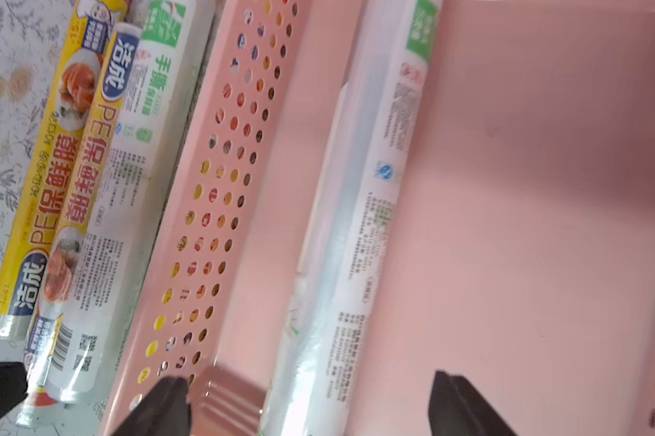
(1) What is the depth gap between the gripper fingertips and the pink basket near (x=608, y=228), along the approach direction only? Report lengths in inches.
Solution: 4.6 inches.
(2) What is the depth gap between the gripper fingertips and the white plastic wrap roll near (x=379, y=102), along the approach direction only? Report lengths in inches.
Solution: 6.2 inches.
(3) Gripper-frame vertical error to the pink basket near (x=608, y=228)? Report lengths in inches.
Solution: Down: 1.2 inches.
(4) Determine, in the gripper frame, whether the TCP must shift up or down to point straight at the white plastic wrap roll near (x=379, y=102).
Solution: Up.
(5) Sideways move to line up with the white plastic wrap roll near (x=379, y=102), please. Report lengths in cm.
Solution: Right: 3.9 centimeters.
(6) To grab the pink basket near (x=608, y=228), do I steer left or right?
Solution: Right.
